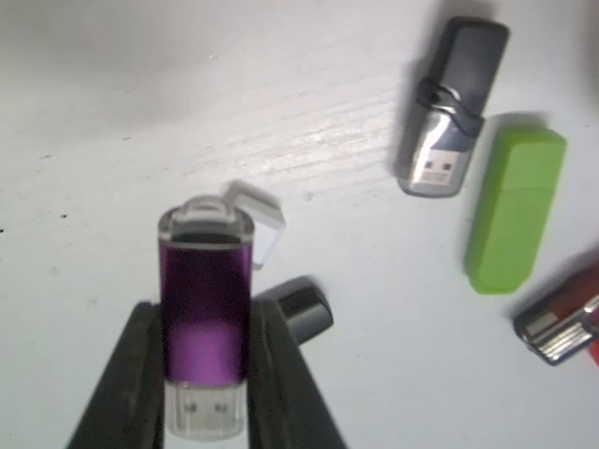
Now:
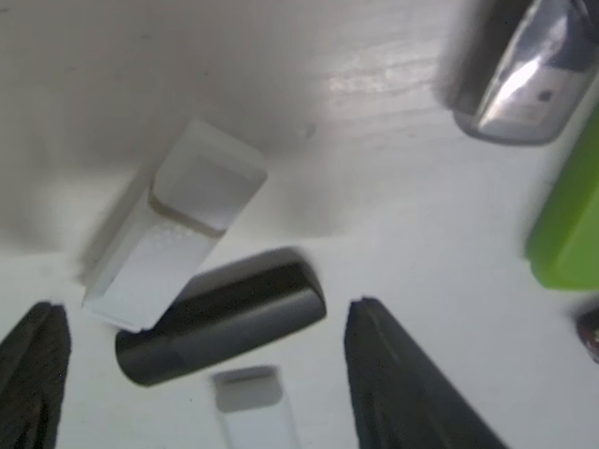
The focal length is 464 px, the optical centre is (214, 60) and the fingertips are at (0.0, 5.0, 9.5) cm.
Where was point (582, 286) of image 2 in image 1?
[503, 290]
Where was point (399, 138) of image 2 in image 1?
[367, 197]
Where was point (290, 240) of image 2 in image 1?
[305, 270]
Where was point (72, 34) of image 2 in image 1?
[167, 150]
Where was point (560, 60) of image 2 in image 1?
[450, 146]
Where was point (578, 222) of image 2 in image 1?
[487, 245]
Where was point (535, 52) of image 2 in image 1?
[434, 143]
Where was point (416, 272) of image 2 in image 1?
[393, 288]
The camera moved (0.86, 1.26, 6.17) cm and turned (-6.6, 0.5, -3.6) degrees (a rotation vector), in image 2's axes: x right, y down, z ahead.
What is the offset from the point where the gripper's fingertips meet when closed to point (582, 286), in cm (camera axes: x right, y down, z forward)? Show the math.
Same point in image 1: (503, 290)
Lens distortion: small
Corrected for the turn = (503, 290) rotated by (6.6, -0.5, 3.6) degrees = (471, 242)
Parallax in x = 471 − 582 = -111 px
Pixels from centre = 471 − 214 = 257 px
Depth = (focal length × move right − pixels from centre × move ahead) ÷ parallax = (464 × 0.86 − 257 × 6.17) ÷ (-111) = (399.04 − 1585.69) ÷ (-111) = -1186.65 ÷ (-111) = 10.7 cm
Right of the camera ≈ 8.5 cm
Down from the camera ≈ 4.9 cm
From the fingertips = (right, down, depth) − fingertips = (8.5, 4.9, 10.7) − (0.0, 5.0, 9.5) = (8.5, -0.1, 1.2) cm
Between the fingers? no
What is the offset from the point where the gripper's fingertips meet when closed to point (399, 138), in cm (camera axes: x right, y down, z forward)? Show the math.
Same point in image 1: (367, 197)
Lens distortion: small
Corrected for the turn = (367, 197) rotated by (6.6, -0.5, 3.6) degrees = (351, 149)
Parallax in x = 351 − 399 = -48 px
Pixels from centre = 351 − 214 = 137 px
Depth = (focal length × move right − pixels from centre × move ahead) ÷ parallax = (464 × 0.86 − 137 × 6.17) ÷ (-48) = (399.04 − 845.29) ÷ (-48) = -446.25 ÷ (-48) = 9.3 cm
Right of the camera = (x − centre x) × depth ÷ focal length = (399 − 214) × 9.3 ÷ 464 = 3.7 cm
Down from the camera = (y − centre y) × depth ÷ focal length = (138 − 60) × 9.3 ÷ 464 = 1.6 cm
From the fingertips = (right, down, depth) − fingertips = (3.7, 1.6, 9.3) − (0.0, 5.0, 9.5) = (3.7, -3.4, -0.2) cm
Between the fingers? no
